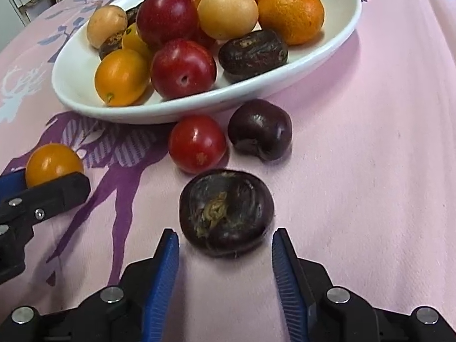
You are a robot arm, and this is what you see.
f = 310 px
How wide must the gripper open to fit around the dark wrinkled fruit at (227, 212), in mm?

39 mm.

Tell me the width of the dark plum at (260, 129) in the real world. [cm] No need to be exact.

3 cm.

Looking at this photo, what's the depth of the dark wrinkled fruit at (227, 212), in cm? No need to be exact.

12 cm.

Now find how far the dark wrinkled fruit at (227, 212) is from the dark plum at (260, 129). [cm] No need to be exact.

5 cm.

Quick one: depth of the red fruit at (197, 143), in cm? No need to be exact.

15 cm.

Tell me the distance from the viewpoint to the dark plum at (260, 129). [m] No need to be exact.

0.15 m.

